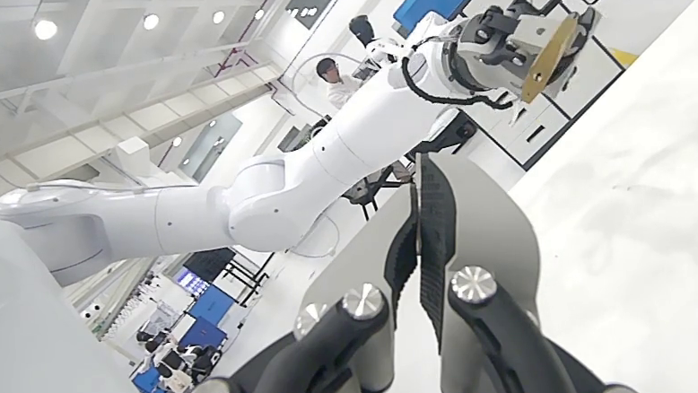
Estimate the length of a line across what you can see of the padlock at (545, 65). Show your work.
Actual size ≈ 5.8 cm
Edges: (525, 102), (572, 18)
Apparent size = √((572 - 525)² + (102 - 18)²) = 96 px
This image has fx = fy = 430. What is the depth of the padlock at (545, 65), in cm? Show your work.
Distance from the camera = focal length × actual size / apparent size = 430 × 5.8 / 96 = 26.0 cm
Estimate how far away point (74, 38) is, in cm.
411.8
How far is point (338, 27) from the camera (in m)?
6.42
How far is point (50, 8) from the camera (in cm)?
366.9
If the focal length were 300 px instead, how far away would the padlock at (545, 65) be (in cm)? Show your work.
Distance from the camera = focal length × actual size / apparent size = 300 × 5.8 / 96 = 18.1 cm
